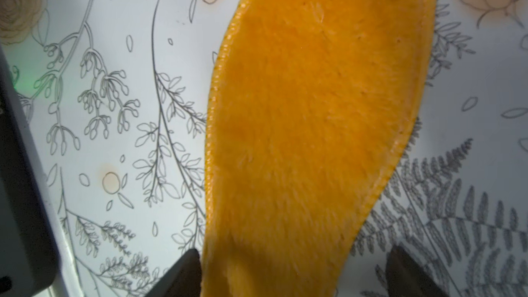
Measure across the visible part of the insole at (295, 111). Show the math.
Actual span ≈ 7.8 cm
Edges: (209, 98), (411, 129)
Span in the image = √((411 - 209)² + (129 - 98)²) = 204 px
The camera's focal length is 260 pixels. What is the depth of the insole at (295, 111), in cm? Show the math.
Depth = focal length × actual span / span in the image = 260 × 7.8 / 204 = 9.9 cm
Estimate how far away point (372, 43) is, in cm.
9.5
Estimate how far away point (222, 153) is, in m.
0.10
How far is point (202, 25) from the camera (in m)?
0.11
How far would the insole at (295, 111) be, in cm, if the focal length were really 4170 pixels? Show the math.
Depth = focal length × actual span / span in the image = 4170 × 7.8 / 204 = 159.4 cm
